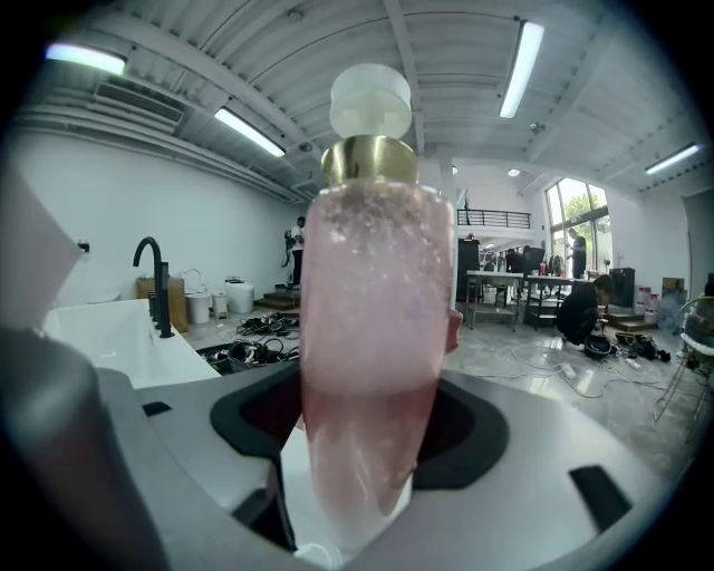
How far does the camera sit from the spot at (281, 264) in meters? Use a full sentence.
The spot at (281, 264) lies at roughly 4.27 metres from the camera.
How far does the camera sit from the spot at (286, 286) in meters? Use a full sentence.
The spot at (286, 286) lies at roughly 4.32 metres from the camera.
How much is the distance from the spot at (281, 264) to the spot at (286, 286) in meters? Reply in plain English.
Straight-line distance, the spot at (281, 264) to the spot at (286, 286): 0.58 metres.
